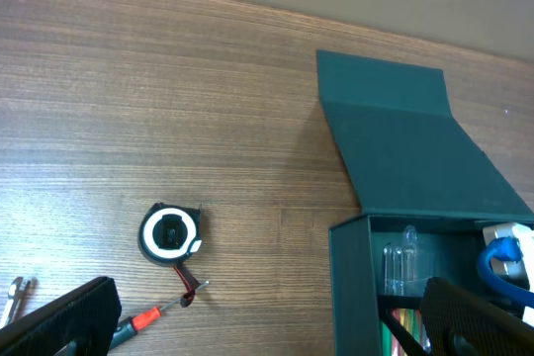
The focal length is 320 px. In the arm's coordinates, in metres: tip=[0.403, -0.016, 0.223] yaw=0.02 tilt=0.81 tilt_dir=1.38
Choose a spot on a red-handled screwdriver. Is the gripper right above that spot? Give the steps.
Red-handled screwdriver: pixel (132, 324)
Where the gripper would land: (218, 289)
Offset right in the picture ≈ -0.074 m
Offset up in the picture ≈ -0.030 m
Picture right, in the arm's axes = (cos(yaw), sin(yaw)) = (cos(0.02), sin(0.02)) = (1.000, 0.020)
Picture up, in the arm's axes = (-sin(yaw), cos(yaw)) = (-0.020, 1.000)
Move = offset right · picture right + offset up · picture up = -0.074 · (1.000, 0.020) + (-0.030) · (-0.020, 1.000) = (-0.073, -0.031) m
Target = tip + move = (0.403, -0.016) + (-0.073, -0.031) = (0.330, -0.047) m
Distance to move = √((-0.073)² + (-0.031)²) = 0.079 m
Lined up (within 0.02 m)? 0.079 ≥ 0.02, so no
